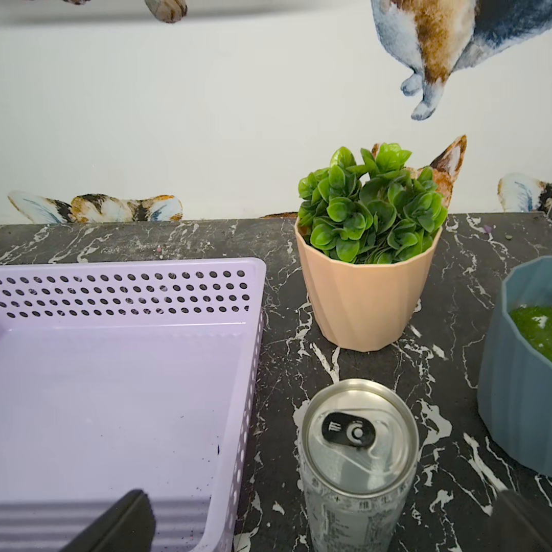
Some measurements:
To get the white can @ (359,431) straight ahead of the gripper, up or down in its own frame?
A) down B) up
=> A
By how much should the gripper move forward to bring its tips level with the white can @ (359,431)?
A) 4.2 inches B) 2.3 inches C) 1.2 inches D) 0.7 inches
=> B
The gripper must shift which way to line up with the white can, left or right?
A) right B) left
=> A
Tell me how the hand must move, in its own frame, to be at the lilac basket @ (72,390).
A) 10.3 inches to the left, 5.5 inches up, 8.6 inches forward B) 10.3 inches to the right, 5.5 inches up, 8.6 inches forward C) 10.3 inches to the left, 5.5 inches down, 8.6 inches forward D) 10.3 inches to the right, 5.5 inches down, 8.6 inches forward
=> C
